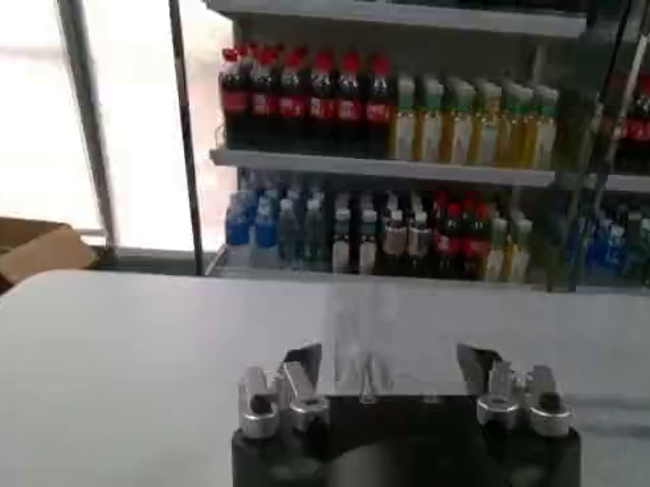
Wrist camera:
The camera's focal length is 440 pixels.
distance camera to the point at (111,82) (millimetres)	1763
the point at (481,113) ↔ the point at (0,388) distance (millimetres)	1079
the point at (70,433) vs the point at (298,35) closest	point at (70,433)
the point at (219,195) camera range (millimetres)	1857
